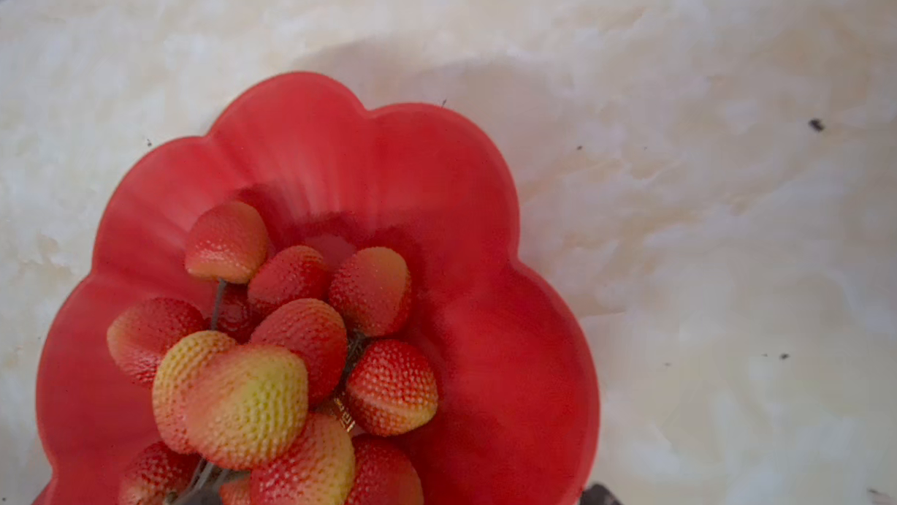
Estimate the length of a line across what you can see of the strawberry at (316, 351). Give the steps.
Real size ≈ 3.4 cm
Edge pixels: (277, 308), (339, 376)
Size in pixels = √((339 − 277)² + (376 − 308)²) = 92 px
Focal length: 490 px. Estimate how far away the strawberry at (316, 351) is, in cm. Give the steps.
Depth = focal length × real size / size in pixels = 490 × 3.4 / 92 = 18.1 cm
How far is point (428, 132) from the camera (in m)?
0.20
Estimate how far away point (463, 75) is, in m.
0.25
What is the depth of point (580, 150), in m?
0.22
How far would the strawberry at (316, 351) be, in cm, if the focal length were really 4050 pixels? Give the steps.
Depth = focal length × real size / size in pixels = 4050 × 3.4 / 92 = 149.7 cm
